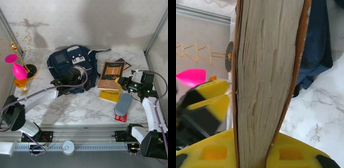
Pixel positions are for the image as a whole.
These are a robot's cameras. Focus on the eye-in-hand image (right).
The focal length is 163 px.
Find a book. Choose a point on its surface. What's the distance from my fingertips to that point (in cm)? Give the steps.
Where the fingertips would meet: at (252, 137), depth ≈ 9.3 cm
Book: at (268, 69), depth ≈ 5.5 cm
Forward = object depth - fingertip depth = 5.5 - 9.3 = -3.8 cm
Right of the fingertips ≈ 0.5 cm
Down from the fingertips ≈ -3.8 cm
Total distance = √(forward² + right² + down²) = √((-3.8)² + 0.5² + (-3.8)²) = 5.4 cm
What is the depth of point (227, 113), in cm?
82.5
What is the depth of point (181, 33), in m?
0.853
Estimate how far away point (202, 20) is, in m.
0.918
